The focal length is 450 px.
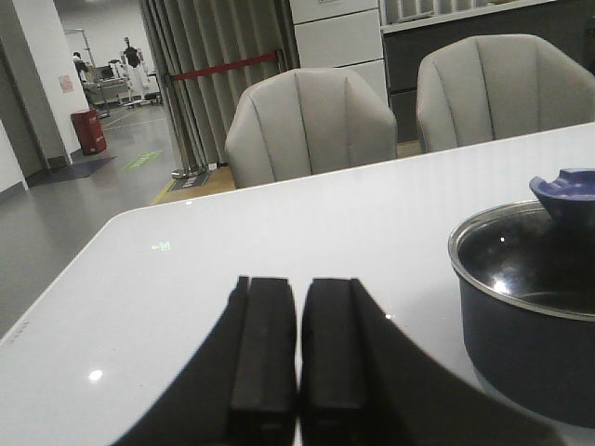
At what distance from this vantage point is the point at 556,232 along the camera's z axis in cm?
39.7

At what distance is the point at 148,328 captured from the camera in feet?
1.606

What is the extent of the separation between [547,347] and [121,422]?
0.319 meters

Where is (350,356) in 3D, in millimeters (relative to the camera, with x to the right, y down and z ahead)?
(10, 30, 88)

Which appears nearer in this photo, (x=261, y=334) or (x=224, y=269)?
(x=261, y=334)

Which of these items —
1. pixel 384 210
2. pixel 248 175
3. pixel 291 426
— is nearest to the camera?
pixel 291 426

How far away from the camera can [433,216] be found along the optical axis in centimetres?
62.3

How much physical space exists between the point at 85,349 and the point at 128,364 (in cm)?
6.5

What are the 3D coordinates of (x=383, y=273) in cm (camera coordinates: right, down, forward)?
(9.5, 8.0, 50.8)

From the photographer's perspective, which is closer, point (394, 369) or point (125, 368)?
point (394, 369)

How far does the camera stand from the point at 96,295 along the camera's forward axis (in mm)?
569

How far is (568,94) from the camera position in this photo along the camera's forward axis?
1.234 m

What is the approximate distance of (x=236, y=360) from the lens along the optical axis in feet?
0.268

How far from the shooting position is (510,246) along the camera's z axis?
0.411m

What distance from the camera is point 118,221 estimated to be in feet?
2.753

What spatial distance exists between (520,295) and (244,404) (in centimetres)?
40.7

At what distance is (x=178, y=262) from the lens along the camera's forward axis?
2.070ft

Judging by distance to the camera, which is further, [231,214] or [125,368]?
[231,214]

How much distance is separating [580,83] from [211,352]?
140.0cm

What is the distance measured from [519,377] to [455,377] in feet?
0.887

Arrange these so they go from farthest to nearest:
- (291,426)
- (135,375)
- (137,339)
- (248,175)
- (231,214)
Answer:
1. (248,175)
2. (231,214)
3. (137,339)
4. (135,375)
5. (291,426)

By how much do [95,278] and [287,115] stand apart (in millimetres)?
870

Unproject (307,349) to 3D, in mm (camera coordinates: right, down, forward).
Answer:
(2, 29, 91)
